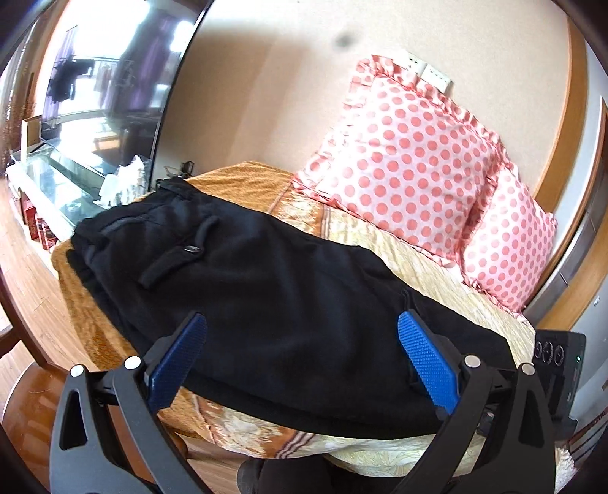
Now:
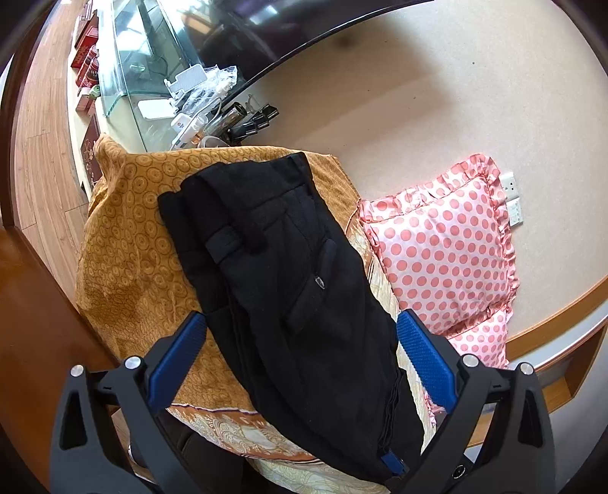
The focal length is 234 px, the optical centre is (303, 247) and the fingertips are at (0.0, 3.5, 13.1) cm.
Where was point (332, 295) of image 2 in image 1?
[216, 254]
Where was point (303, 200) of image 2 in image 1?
[176, 206]
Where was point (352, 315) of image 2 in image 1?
[264, 262]
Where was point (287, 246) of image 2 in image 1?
[134, 236]
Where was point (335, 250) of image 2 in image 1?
[211, 221]
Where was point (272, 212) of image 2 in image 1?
[121, 223]
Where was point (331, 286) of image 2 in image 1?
[214, 248]
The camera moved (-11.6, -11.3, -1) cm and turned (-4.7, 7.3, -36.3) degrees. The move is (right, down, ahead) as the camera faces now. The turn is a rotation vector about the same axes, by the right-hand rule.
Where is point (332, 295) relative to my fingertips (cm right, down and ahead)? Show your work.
In image 1: (216, 254)
Lens distortion: small
Without the rotation = (216, 254) rotated by (4.7, -7.3, 36.3) degrees = (201, 170)
Parallax in x = 201 - 332 = -131 px
Pixels from centre = 201 - 303 = -102 px
Depth = (focal length * move right - pixels from centre * move ahead) / parallax = (234 * (-11.6) - (-102) * (-1)) / (-131) = (-2714.4 - 102) / (-131) = -2816.4 / (-131) = 21.5 cm
Right of the camera = (x - centre x) * depth / focal length = (332 - 303) * 21.5 / 234 = 2.7 cm
Down from the camera = (y - centre y) * depth / focal length = (295 - 247) * 21.5 / 234 = 4.4 cm
From the fingertips = (right, down, depth) - fingertips = (2.7, 4.4, 21.5) - (0.0, 3.5, 13.1) = (2.7, 0.9, 8.4) cm
Is that point where the fingertips would close? no
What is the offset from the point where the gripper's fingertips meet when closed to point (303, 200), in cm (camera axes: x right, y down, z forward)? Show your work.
In image 1: (176, 206)
Lens distortion: too large to triangulate
Depth by eye: about 22.1 cm
Right of the camera = (x - centre x) * depth / focal length = (303 - 303) * 22.1 / 234 = 0.0 cm
Down from the camera = (y - centre y) * depth / focal length = (200 - 247) * 22.1 / 234 = -4.4 cm
From the fingertips = (right, down, depth) - fingertips = (0.0, -4.4, 22.1) - (0.0, 3.5, 13.1) = (0.0, -7.9, 9.0) cm
Is that point where the fingertips would close? no
